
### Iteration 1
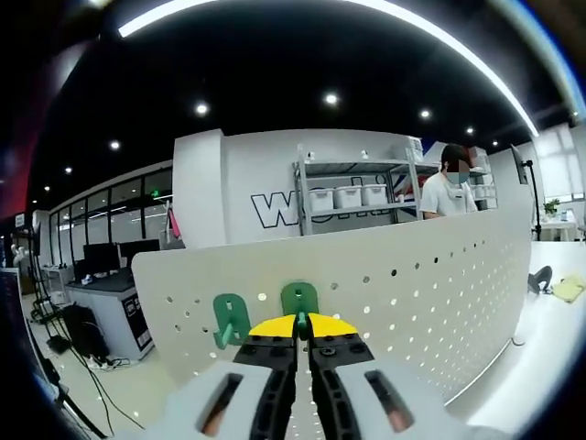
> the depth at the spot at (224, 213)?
The scene depth at the spot at (224, 213) is 241 centimetres.
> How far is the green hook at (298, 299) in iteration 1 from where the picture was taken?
The green hook at (298, 299) in iteration 1 has a depth from the camera of 12 centimetres.

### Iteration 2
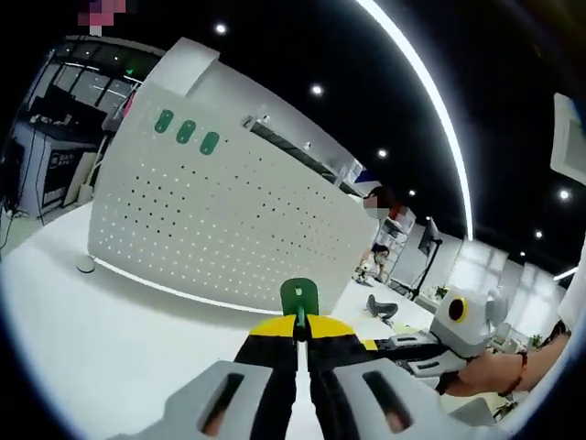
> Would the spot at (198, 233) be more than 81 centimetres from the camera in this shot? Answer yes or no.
no
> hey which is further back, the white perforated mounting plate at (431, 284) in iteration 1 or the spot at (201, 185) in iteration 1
Of the white perforated mounting plate at (431, 284) in iteration 1 and the spot at (201, 185) in iteration 1, the more distant from the viewpoint is the spot at (201, 185) in iteration 1.
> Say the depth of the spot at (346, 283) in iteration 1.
The range from the camera to the spot at (346, 283) in iteration 1 is 13 centimetres.
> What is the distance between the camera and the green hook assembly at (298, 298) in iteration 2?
The picture puts the green hook assembly at (298, 298) in iteration 2 at a depth of 12 centimetres.
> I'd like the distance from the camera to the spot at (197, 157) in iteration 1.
The depth of the spot at (197, 157) in iteration 1 is 218 centimetres.
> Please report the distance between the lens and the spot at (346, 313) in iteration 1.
The distance between the lens and the spot at (346, 313) in iteration 1 is 13 centimetres.
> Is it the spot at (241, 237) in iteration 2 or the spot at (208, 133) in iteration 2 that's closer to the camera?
From the camera's viewpoint, the closer of the spot at (241, 237) in iteration 2 and the spot at (208, 133) in iteration 2 is the spot at (208, 133) in iteration 2.
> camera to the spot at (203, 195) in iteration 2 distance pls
In camera coordinates, the spot at (203, 195) in iteration 2 has a depth of 33 centimetres.
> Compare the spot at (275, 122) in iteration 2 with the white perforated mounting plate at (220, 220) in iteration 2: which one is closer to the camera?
In the comparison between the spot at (275, 122) in iteration 2 and the white perforated mounting plate at (220, 220) in iteration 2, the closer to the camera is the white perforated mounting plate at (220, 220) in iteration 2.
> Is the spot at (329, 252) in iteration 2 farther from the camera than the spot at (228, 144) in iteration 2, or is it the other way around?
Of the spot at (329, 252) in iteration 2 and the spot at (228, 144) in iteration 2, the one with the larger depth is the spot at (329, 252) in iteration 2.
